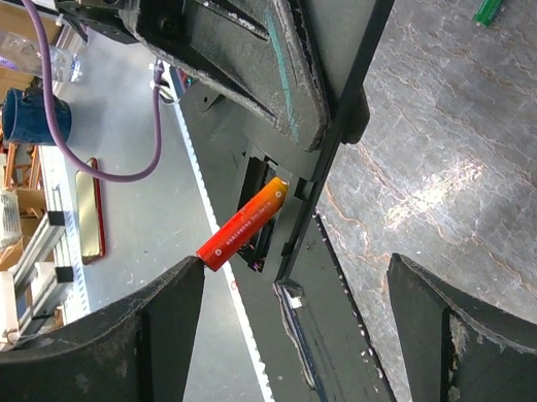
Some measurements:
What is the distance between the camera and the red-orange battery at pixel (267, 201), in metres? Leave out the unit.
0.151
